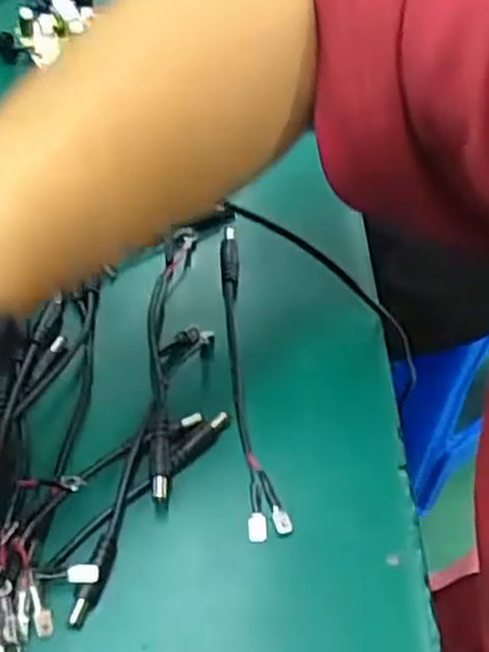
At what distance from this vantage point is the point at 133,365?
0.368 meters

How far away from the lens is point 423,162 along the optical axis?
0.271 meters

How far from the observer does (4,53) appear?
480mm

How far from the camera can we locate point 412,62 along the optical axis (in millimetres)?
244

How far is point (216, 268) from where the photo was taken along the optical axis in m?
0.382

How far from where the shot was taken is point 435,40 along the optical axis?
235mm

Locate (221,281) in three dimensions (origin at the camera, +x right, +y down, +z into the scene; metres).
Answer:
(-0.011, -0.020, 0.377)

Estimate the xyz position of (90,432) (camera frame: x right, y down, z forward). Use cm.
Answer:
(-7.1, 5.0, 35.5)

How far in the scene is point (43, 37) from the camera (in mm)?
482

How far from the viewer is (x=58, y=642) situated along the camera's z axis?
0.274m

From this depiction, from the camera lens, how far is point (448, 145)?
261mm

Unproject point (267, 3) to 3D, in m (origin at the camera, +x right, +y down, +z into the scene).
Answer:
(0.007, -0.103, 0.262)
